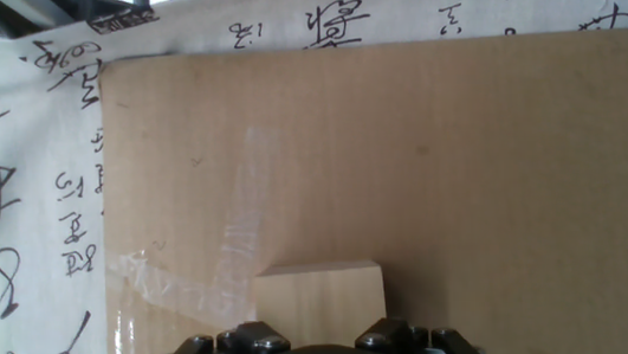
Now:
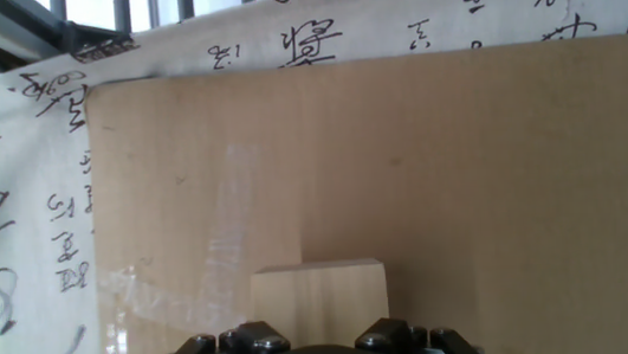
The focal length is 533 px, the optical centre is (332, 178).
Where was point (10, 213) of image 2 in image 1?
[15, 191]
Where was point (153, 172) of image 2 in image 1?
[167, 152]
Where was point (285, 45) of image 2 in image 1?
[310, 26]
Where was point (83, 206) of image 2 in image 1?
[93, 186]
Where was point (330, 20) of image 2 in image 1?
[358, 1]
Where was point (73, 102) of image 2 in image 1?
[87, 77]
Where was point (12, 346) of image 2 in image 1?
[13, 330]
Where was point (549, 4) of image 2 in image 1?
out of view
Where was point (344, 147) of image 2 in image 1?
[369, 133]
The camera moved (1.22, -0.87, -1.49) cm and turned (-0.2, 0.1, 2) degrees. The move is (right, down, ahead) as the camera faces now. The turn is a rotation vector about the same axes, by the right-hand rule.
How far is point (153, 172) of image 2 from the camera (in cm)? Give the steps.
Match in image 1: (167, 152)
Lens distortion: small
With the camera's turn undone = (167, 152) rotated by (0.2, -0.1, -2) degrees = (165, 156)
Shift in y = 156 - 172 = -16 px
Pixels from centre = 156 - 178 = -22 px
Depth = (focal length * move down - pixels from centre * move ahead) / shift = (533 * (-0.87) - (-22) * (-1.49)) / (-16) = (-463.71 - 32.78) / (-16) = -496.49 / (-16) = 31.0 cm
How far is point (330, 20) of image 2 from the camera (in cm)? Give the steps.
Match in image 1: (358, 1)
Lens distortion: small
With the camera's turn undone = (358, 1) rotated by (0.2, -0.1, -2) degrees = (351, -2)
Shift in y = -2 - 20 = -22 px
Pixels from centre = -2 - 178 = -180 px
Depth = (focal length * move down - pixels from centre * move ahead) / shift = (533 * (-0.87) - (-180) * (-1.49)) / (-22) = (-463.71 - 268.2) / (-22) = -731.91 / (-22) = 33.3 cm
